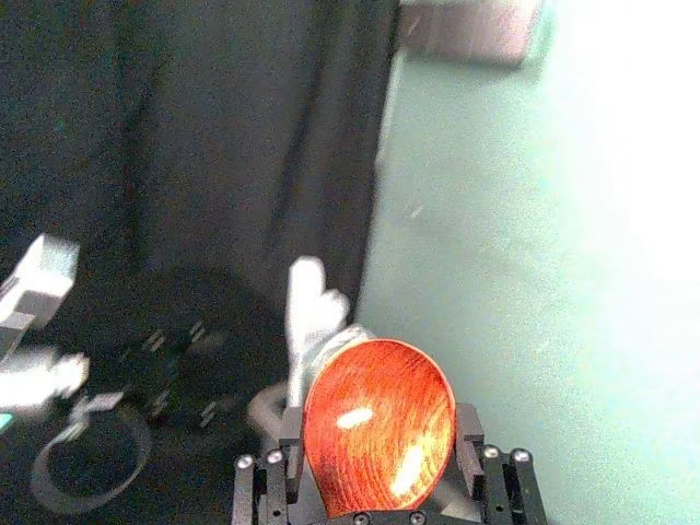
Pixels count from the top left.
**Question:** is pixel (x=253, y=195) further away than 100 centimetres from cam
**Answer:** no

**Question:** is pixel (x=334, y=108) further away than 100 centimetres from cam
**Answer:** no

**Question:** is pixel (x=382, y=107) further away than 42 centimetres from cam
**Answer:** yes

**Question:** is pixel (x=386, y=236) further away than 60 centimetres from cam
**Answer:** yes

